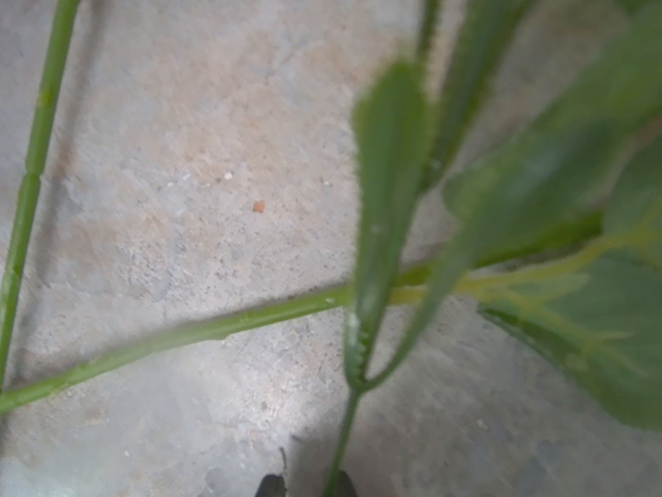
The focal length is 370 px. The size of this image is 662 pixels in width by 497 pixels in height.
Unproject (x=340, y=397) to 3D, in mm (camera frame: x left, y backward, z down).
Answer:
(-2, -101, 38)

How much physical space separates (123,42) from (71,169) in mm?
41

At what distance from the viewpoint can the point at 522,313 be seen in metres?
0.081

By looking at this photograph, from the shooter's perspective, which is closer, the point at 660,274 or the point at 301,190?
the point at 660,274

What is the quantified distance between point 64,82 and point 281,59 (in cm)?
7.6

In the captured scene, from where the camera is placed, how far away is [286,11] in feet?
0.341

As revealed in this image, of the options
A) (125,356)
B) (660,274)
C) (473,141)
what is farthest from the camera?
(125,356)

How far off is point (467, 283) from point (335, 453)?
54mm

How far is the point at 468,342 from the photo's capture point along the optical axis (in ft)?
0.310

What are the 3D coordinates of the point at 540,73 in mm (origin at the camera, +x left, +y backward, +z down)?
(-46, -89, -36)

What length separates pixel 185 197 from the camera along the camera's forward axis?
4.34 inches

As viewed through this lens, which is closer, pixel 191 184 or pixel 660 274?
pixel 660 274

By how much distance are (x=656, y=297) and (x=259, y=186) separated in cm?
9.0

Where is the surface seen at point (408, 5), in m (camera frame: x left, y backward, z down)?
(-0.019, -0.097, -0.056)

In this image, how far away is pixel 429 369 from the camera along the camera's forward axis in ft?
0.316

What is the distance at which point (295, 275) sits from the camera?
0.103 meters

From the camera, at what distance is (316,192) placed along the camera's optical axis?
0.334ft

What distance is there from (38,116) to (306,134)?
0.290ft

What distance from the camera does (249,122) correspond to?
0.106 m

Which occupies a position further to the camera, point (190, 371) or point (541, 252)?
point (190, 371)

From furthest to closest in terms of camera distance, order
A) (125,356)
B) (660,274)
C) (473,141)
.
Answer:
(125,356) → (473,141) → (660,274)

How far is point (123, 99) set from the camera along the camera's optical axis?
0.115m

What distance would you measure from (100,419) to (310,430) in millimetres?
72
